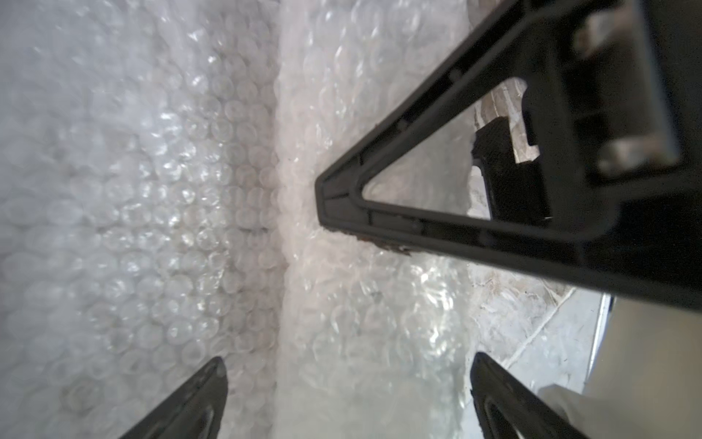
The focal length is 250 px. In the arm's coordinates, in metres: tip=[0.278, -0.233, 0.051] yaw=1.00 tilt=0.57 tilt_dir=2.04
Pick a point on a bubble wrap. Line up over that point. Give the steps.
Bubble wrap: pixel (142, 264)
Spot straight below the gripper: (323, 327)
Offset right in the image ~ -0.083 m
Offset up in the image ~ 0.036 m
Image right, in the arm's axes = (cos(yaw), sin(yaw)) = (cos(1.00), sin(1.00)) = (0.540, 0.841)
Image up, in the arm's axes = (-sin(yaw), cos(yaw)) = (-0.841, 0.540)
Move = offset right * image right + offset up * image up = -0.083 * (0.540, 0.841) + 0.036 * (-0.841, 0.540) = (-0.075, -0.050) m
Goal = tip + move = (0.278, -0.233) + (-0.075, -0.050) = (0.203, -0.283) m
Distance to move = sqrt((-0.075)**2 + (-0.050)**2) = 0.090 m
Lined up before the move (within 0.02 m)? 0.090 >= 0.02, so no
